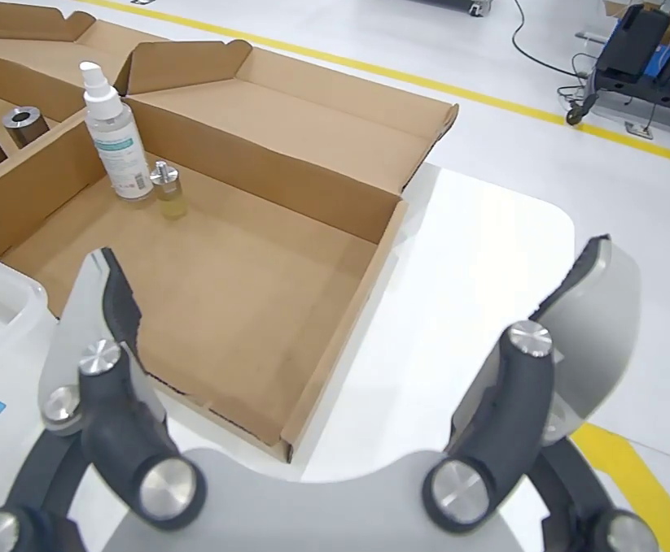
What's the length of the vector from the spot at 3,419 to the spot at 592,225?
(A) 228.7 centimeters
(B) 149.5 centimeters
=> B
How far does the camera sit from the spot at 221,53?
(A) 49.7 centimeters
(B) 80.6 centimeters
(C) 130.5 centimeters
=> A
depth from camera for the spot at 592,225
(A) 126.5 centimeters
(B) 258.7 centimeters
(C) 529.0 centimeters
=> A
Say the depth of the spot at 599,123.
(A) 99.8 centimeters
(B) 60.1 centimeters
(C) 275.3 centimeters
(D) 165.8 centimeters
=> D
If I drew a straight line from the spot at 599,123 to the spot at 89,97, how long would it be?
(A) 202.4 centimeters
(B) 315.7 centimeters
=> A
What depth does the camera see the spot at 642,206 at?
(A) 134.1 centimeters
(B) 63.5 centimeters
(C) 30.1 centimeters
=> A
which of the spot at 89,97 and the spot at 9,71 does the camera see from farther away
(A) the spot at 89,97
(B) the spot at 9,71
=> B
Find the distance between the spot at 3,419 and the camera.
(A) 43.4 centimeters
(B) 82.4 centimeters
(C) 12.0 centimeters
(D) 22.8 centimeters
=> D
